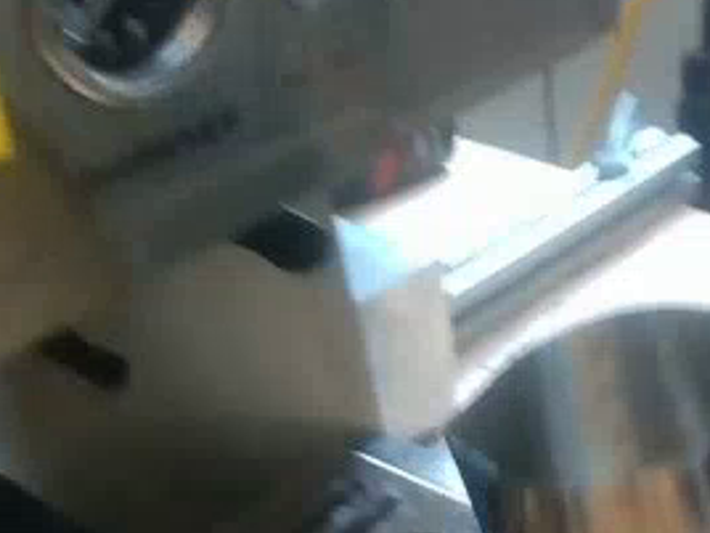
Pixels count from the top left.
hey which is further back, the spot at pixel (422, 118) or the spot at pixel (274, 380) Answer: The spot at pixel (274, 380)
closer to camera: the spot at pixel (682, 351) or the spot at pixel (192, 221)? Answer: The spot at pixel (192, 221)
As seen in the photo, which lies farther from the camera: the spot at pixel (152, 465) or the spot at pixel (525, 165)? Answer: The spot at pixel (525, 165)
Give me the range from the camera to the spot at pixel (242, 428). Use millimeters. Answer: 513 millimeters
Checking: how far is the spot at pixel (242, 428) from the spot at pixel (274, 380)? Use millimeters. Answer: 19 millimeters
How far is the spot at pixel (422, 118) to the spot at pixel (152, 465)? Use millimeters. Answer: 172 millimeters
